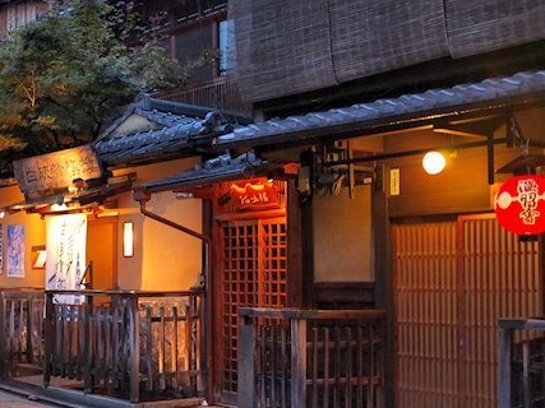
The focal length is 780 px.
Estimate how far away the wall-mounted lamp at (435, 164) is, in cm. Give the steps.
Opposite edges: (421, 163), (446, 163)
Real span: about 27.4 cm
Apparent span = 446 - 421 = 25 px
Depth = focal length * real span / apparent span = 780 * 27.4 / 25 = 854.9 cm
